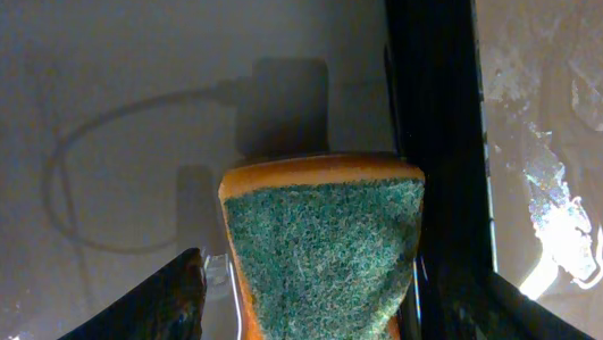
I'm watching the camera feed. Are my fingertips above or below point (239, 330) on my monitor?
Above.

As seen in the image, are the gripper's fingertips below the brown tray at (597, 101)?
Yes.

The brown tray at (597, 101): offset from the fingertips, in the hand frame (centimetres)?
9.5 centimeters to the right / 2.7 centimeters up / 4.8 centimeters forward.

